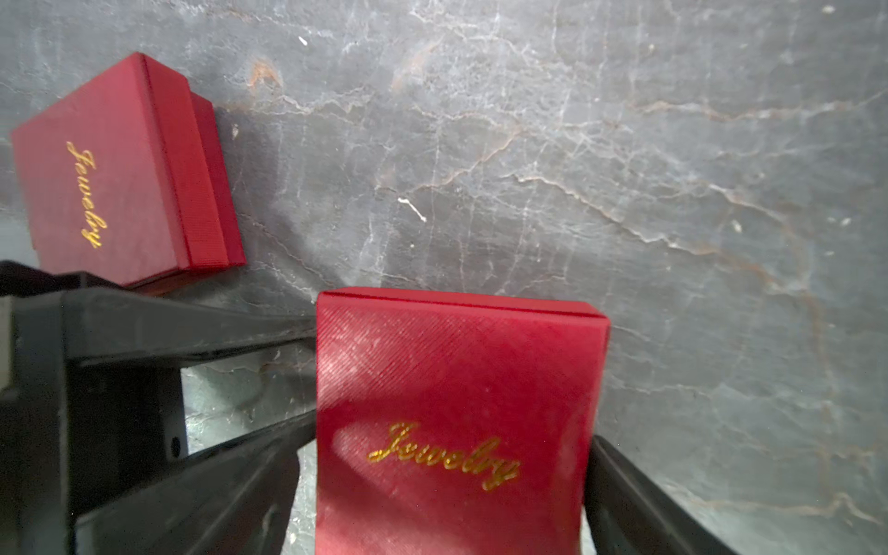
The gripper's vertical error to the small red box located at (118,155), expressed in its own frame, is 0.073 m up.
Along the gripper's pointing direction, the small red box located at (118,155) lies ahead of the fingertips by 0.070 m.
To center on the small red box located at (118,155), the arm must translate left.
